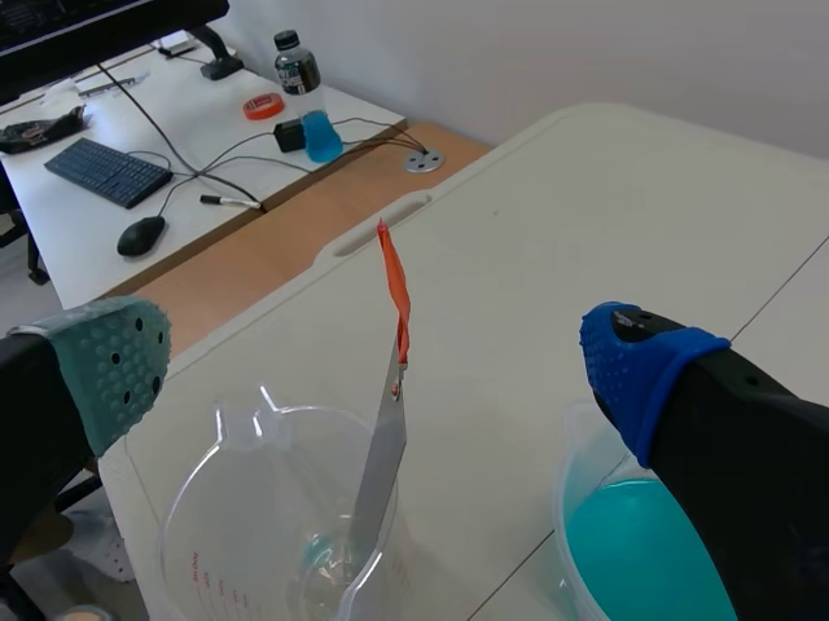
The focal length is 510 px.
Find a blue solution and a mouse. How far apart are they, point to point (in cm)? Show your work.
Blue solution: pixel (324, 142), depth ≈ 92.7 cm
Mouse: pixel (143, 233), depth ≈ 84.5 cm
Offset in the image plane ≈ 34.0 cm
Depth offset = 92.7 − 84.5 = 8.2 cm
Total distance = √(offset in the image plane² + depth offset²) = √(34.0² + 8.2²) = 35.0 cm
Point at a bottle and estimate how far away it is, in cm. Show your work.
Location: (298, 70)
Edge pixels: (284, 31), (327, 161)
Size in pixels = √((327 − 284)² + (161 − 31)²) = 137 px
Real size ≈ 22.2 cm
Distance = focal length × real size / size in pixels = 510 × 22.2 / 137 = 82.6 cm
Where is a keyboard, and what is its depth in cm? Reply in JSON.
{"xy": [105, 171], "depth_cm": 104.3}
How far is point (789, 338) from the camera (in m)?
0.302
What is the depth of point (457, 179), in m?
0.461
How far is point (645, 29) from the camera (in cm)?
58.1
